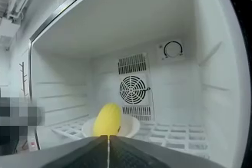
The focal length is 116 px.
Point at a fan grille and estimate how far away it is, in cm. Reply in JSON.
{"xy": [133, 88], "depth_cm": 31.4}
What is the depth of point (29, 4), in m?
2.30
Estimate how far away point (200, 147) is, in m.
0.13
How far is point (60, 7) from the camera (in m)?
0.18
